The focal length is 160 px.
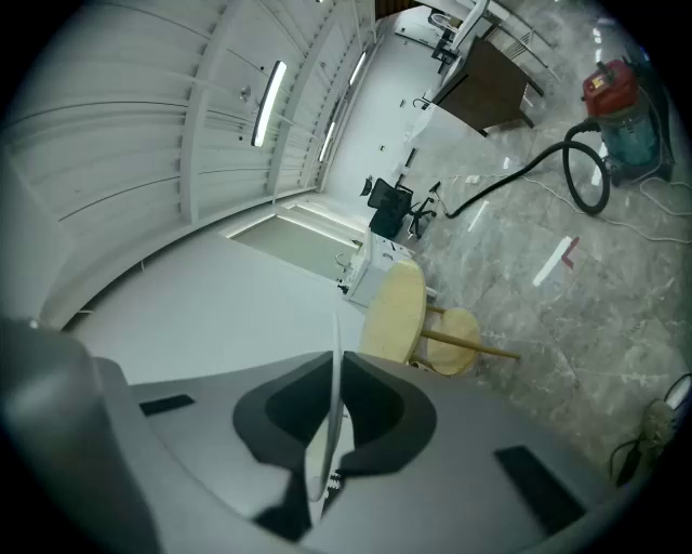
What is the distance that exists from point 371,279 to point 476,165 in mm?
1726

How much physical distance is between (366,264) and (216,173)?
219.0 centimetres

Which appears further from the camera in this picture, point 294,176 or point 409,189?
point 294,176

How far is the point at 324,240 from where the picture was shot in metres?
2.85

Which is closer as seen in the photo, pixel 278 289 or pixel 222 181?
pixel 278 289

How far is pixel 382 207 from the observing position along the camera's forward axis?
2582 mm

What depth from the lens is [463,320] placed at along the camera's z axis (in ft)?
2.38

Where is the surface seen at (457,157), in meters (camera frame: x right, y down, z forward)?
(1.571, -1.611, 1.727)

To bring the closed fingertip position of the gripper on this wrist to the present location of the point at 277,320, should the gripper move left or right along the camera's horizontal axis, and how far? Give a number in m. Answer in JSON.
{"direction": "left", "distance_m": 0.509}

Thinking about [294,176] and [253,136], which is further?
[294,176]

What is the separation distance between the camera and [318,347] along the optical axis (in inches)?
43.98

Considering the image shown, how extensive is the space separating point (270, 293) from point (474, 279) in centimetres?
164.7

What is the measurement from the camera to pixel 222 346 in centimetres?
84.6

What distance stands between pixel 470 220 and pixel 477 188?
14.22 inches

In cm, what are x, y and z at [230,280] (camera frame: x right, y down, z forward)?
(-100.9, 7.0, 127.1)

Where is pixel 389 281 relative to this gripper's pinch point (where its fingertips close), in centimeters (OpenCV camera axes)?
(23.5, -0.7, 71.2)

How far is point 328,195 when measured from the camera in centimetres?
531.1

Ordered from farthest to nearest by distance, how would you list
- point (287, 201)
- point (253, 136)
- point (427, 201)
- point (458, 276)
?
1. point (287, 201)
2. point (427, 201)
3. point (253, 136)
4. point (458, 276)

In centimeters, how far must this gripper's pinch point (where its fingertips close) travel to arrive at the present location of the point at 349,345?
123.0

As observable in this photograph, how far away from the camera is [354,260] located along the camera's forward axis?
214.4 cm

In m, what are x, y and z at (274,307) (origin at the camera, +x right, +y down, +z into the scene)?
(-0.574, 0.282, 1.242)

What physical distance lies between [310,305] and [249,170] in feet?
7.91

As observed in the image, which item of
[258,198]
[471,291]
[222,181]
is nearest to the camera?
[471,291]

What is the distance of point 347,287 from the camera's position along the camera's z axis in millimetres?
1596

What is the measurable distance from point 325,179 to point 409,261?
5.38 m

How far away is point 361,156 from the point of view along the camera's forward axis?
14.921 feet

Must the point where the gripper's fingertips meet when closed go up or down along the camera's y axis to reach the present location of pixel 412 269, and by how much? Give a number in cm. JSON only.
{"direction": "up", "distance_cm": 6.4}
